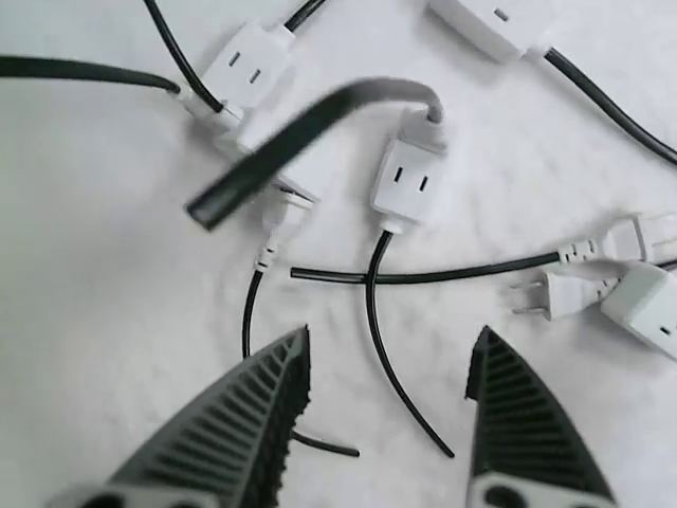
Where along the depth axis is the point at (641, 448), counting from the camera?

239 mm

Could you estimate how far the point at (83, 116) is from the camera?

241 mm

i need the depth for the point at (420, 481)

249 mm

